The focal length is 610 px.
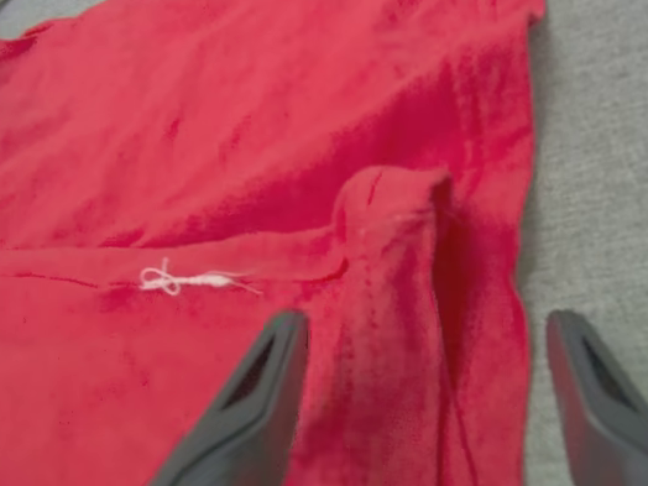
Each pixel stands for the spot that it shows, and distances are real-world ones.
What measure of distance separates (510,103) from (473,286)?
0.046 metres

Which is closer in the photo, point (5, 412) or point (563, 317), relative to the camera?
point (563, 317)

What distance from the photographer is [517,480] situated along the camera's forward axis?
0.106 meters

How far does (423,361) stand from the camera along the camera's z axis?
0.121 m

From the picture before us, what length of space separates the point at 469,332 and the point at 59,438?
0.108 meters

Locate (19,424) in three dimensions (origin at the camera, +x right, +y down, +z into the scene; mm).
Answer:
(-79, 48, 168)

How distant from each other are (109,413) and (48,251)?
58 mm

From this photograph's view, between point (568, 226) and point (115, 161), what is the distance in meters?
0.141

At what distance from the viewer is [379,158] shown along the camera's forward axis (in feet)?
0.494

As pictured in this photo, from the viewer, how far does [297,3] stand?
198 mm

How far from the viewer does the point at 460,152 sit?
144 mm

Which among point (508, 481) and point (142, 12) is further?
point (142, 12)

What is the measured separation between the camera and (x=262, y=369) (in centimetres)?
9.4

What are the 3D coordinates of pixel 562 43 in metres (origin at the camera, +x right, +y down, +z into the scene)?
(0.059, -0.050, 0.148)

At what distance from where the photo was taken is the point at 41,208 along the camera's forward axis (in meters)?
0.214

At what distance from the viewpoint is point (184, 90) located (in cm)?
20.2

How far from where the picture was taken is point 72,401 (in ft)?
0.534

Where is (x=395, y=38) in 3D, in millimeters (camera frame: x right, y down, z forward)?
(19, -55, 167)

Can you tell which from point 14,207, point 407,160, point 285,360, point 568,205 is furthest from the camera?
point 14,207

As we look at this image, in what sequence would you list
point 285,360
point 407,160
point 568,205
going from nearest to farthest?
point 285,360, point 568,205, point 407,160

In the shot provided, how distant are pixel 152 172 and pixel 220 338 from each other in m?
0.067

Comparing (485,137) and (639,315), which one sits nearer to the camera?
(639,315)
